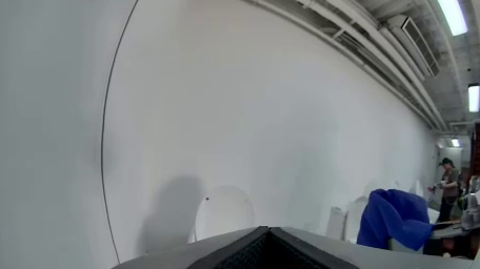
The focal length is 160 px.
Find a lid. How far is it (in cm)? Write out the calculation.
Pixel: (224, 213)
Edge pixels: (196, 216), (250, 203)
Size in pixels = sqrt((250 - 196)^2 + (216 - 203)^2) = 56 px
Actual size: about 35.6 cm
Depth = focal length * actual size / size in pixels = 160 * 35.6 / 56 = 101.7 cm
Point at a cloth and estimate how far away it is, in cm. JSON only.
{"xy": [393, 220], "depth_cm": 13.9}
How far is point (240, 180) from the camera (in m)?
1.30
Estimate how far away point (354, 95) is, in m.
1.81
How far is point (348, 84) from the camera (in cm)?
176.2
